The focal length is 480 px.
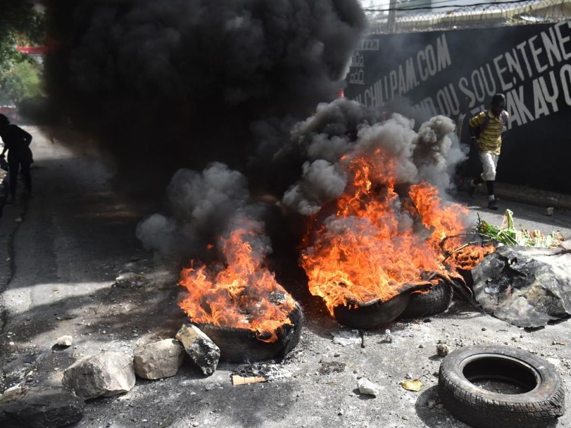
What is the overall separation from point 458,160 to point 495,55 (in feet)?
9.14

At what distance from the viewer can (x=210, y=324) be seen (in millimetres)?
4598

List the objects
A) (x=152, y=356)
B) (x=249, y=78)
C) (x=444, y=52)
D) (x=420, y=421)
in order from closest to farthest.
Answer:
(x=420, y=421) < (x=152, y=356) < (x=249, y=78) < (x=444, y=52)

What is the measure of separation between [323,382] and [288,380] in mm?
313

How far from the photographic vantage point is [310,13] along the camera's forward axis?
26.7ft

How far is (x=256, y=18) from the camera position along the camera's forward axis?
782 centimetres

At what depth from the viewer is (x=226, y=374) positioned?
4380 mm

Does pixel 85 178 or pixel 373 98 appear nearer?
pixel 85 178

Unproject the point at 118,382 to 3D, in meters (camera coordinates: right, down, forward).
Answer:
(-1.38, 1.40, 4.12)

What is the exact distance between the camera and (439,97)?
13.9 meters

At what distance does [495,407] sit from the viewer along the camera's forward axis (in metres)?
3.42

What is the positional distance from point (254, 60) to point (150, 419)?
5.66 m

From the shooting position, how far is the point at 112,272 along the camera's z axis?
23.1ft

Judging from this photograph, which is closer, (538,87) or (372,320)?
(372,320)

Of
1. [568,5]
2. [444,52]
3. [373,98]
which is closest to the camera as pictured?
[568,5]

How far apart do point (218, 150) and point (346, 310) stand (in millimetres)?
4116

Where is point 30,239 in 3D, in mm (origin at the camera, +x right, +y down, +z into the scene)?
(-4280, 426, 8487)

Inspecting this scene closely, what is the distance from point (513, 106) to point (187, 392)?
10681 mm

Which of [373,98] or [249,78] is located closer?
[249,78]

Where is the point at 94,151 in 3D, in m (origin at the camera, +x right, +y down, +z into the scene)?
(-5.23, -1.72, 13.74)

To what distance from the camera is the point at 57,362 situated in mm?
4717

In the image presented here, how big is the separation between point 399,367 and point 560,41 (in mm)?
9386

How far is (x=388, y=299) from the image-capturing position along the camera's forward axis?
16.0ft
